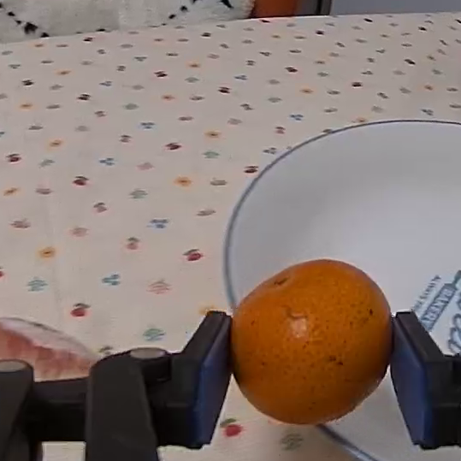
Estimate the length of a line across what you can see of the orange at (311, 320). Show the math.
Physical size ≈ 3.8 cm
Edge pixels: (311, 260), (311, 424)
Size in the image = 424 - 260 = 164 px
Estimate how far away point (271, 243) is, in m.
0.24
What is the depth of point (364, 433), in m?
0.19
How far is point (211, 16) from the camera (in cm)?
63.9
